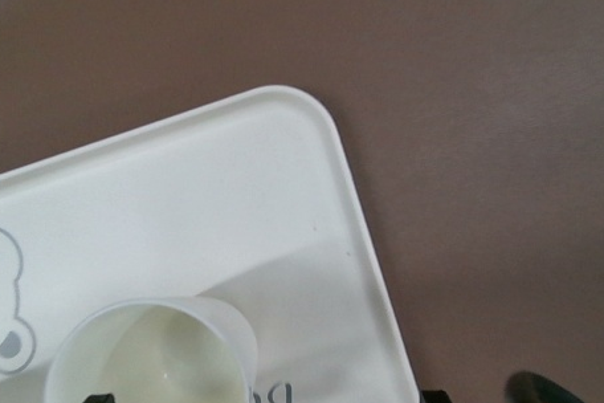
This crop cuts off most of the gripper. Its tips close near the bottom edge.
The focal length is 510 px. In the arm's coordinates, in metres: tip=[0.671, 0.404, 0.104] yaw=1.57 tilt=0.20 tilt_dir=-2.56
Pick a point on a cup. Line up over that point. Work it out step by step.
Cup: pixel (175, 359)
Going straight down, the gripper lands at: (300, 338)
Error right in the picture ≈ -0.066 m
Error up in the picture ≈ -0.012 m
Picture right, in the arm's axes = (cos(yaw), sin(yaw)) = (cos(1.57), sin(1.57)) = (0.001, 1.000)
Picture up, in the arm's axes = (-sin(yaw), cos(yaw)) = (-1.000, 0.001)
Move = error right × picture right + error up × picture up = -0.066 × (0.001, 1.000) + (-0.012) × (-1.000, 0.001) = (0.012, -0.066) m
Target = tip + move = (0.671, 0.404) + (0.012, -0.066) = (0.683, 0.338) m
Length of the move = √(0.012² + (-0.066)²) = 0.067 m
Lined up before moving (within 0.02 m)? 0.067 ≥ 0.02, so no
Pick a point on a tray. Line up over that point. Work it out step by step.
Tray: pixel (225, 200)
Going straight down, the gripper lands at: (300, 338)
Error right in the picture ≈ -0.038 m
Error up in the picture ≈ 0.071 m
Picture right, in the arm's axes = (cos(yaw), sin(yaw)) = (cos(1.57), sin(1.57)) = (0.001, 1.000)
Picture up, in the arm's axes = (-sin(yaw), cos(yaw)) = (-1.000, 0.001)
Move = error right × picture right + error up × picture up = -0.038 × (0.001, 1.000) + 0.071 × (-1.000, 0.001) = (-0.071, -0.038) m
Target = tip + move = (0.671, 0.404) + (-0.071, -0.038) = (0.600, 0.366) m
Length of the move = √((-0.071)² + (-0.038)²) = 0.081 m
Lined up before moving (within 0.02 m)? 0.081 ≥ 0.02, so no
